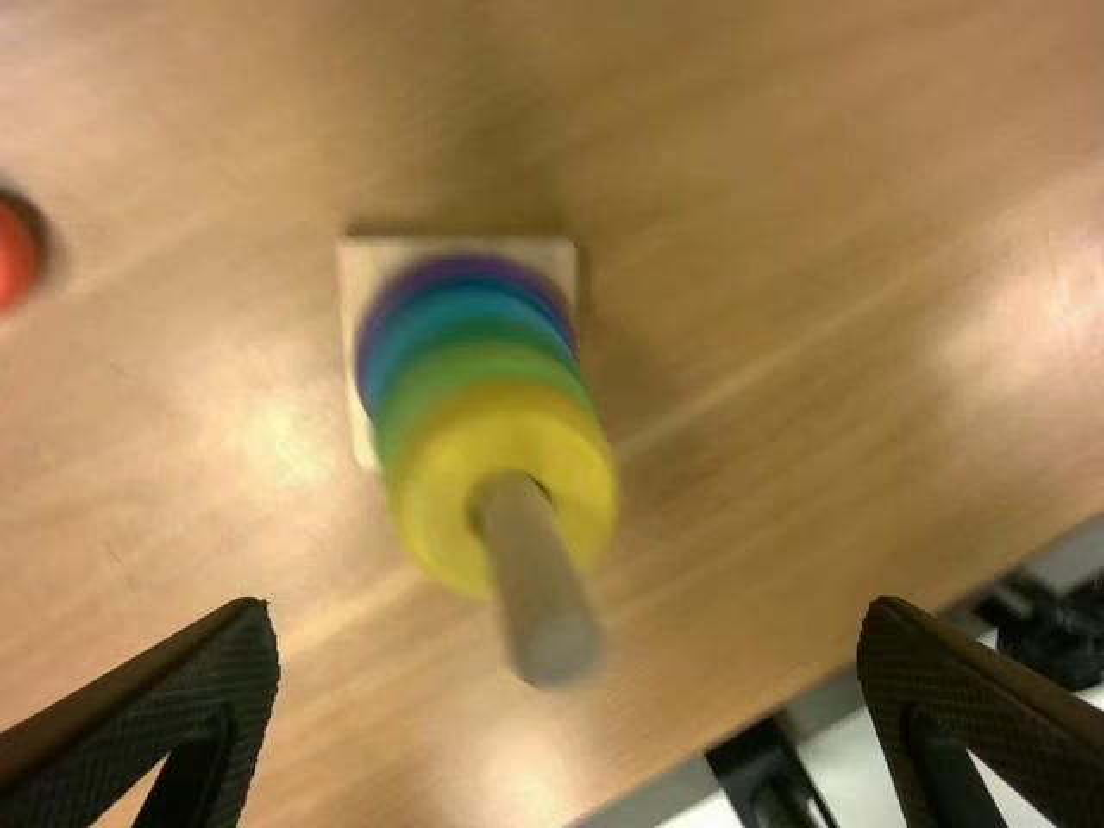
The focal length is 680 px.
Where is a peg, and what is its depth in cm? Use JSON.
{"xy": [537, 594], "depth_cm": 10.2}
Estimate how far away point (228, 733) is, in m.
0.07
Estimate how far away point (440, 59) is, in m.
0.23
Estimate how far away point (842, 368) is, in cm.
31.0
